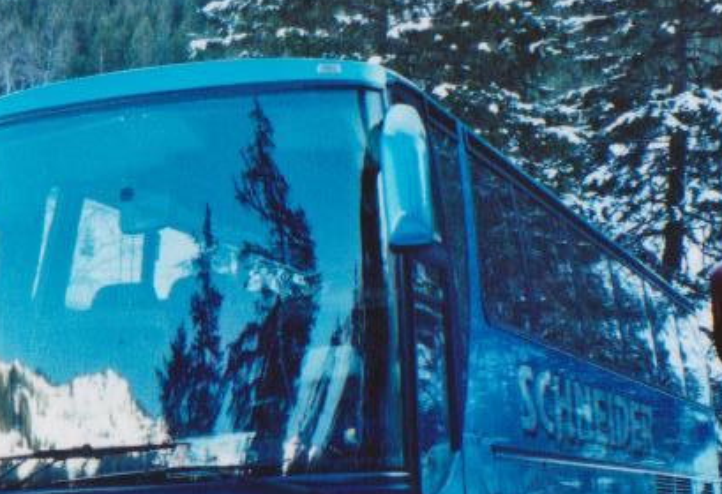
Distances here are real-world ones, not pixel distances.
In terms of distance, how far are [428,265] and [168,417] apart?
1.35 metres

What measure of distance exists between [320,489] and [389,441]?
350mm

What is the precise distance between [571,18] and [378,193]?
973 inches

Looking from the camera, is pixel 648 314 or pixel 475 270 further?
pixel 648 314

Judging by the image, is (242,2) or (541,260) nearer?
(541,260)

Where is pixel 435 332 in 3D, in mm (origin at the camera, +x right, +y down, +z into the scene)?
(329, 383, 7552)

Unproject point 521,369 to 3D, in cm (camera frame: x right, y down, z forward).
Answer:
(87, 66, 917)

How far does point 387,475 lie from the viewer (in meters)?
6.89

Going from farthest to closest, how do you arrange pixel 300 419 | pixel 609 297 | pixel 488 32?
pixel 488 32 → pixel 609 297 → pixel 300 419

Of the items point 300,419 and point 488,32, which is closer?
point 300,419

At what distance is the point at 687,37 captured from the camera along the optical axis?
31.2 meters

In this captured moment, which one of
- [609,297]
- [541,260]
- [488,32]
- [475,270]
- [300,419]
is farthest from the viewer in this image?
[488,32]

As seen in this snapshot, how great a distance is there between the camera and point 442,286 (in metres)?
7.79

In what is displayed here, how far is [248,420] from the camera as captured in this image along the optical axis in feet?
22.7

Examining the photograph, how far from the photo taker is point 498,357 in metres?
8.73

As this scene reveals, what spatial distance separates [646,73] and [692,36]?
3.37 ft

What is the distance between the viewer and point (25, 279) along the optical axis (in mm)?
7253

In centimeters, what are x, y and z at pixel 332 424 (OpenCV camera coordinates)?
(-12, 73, 690)

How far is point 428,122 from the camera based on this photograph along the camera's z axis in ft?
27.2

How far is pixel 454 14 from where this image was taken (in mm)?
27181

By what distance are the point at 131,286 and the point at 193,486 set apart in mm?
915

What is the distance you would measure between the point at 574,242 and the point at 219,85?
4.64 meters

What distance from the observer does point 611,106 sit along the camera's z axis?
3085 centimetres
